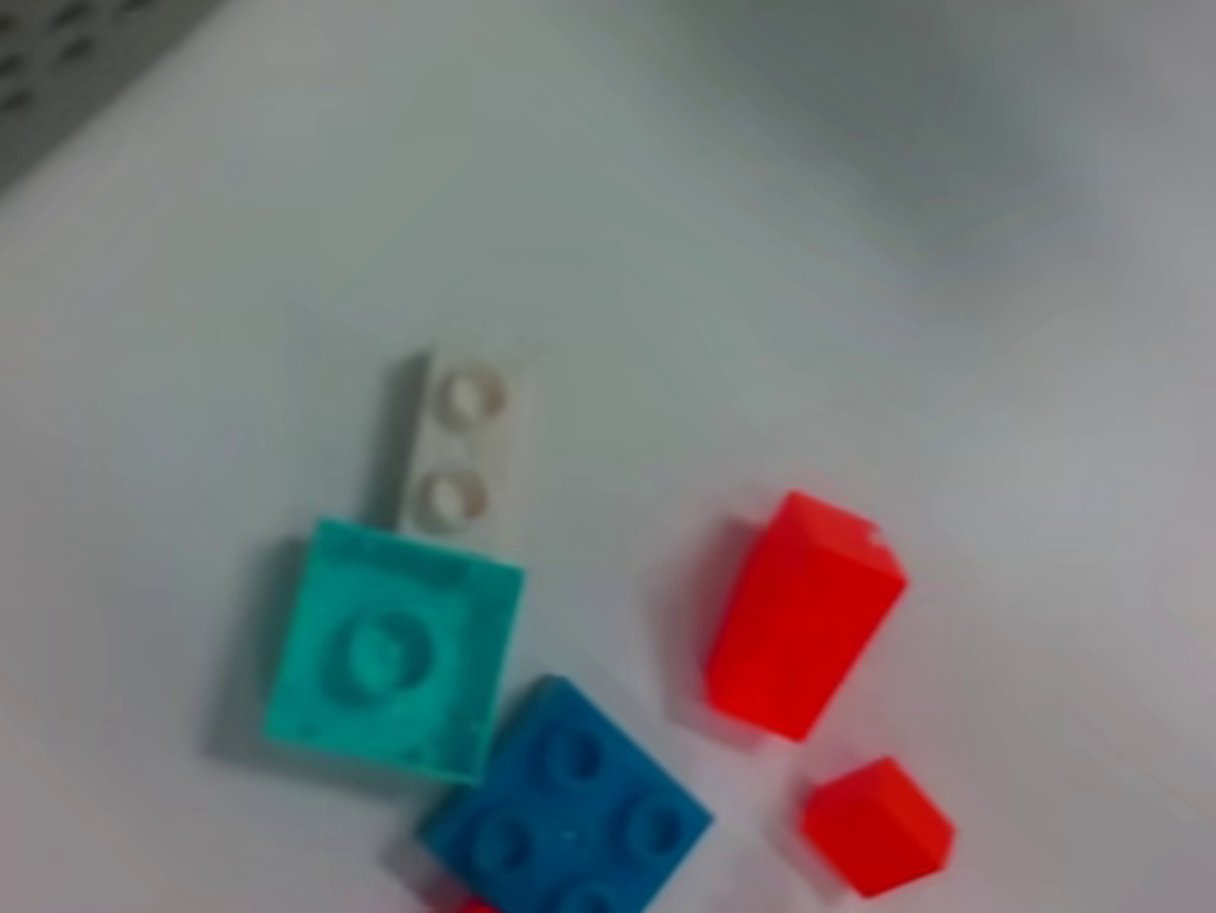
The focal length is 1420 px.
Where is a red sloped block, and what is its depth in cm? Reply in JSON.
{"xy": [821, 585], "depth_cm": 20.7}
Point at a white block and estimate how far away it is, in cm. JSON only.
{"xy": [457, 501], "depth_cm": 21.0}
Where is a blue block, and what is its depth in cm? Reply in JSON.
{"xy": [571, 830], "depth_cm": 20.6}
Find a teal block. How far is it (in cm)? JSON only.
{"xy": [401, 630], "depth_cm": 20.8}
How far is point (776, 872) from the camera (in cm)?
22.1
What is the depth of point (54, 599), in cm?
20.5
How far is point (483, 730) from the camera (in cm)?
20.5
